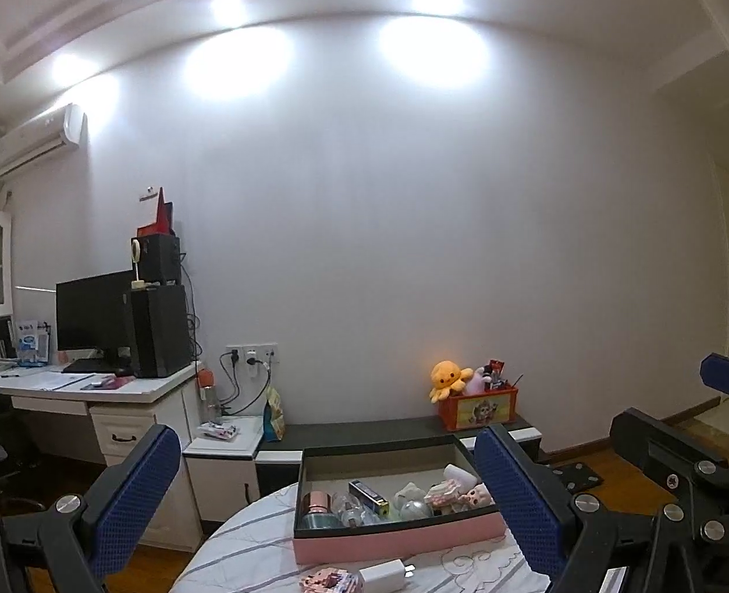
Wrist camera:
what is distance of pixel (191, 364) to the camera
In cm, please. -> About 142.3 cm from the camera.
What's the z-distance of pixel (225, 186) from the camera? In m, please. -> Roughly 1.529 m from the viewpoint.
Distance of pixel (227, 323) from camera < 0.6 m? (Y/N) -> N
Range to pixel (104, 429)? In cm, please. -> Its depth is about 97.6 cm.
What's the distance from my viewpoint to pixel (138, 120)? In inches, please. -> The depth is 58.7 in.
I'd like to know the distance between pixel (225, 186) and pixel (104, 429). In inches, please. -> It comes to 46.2 in.
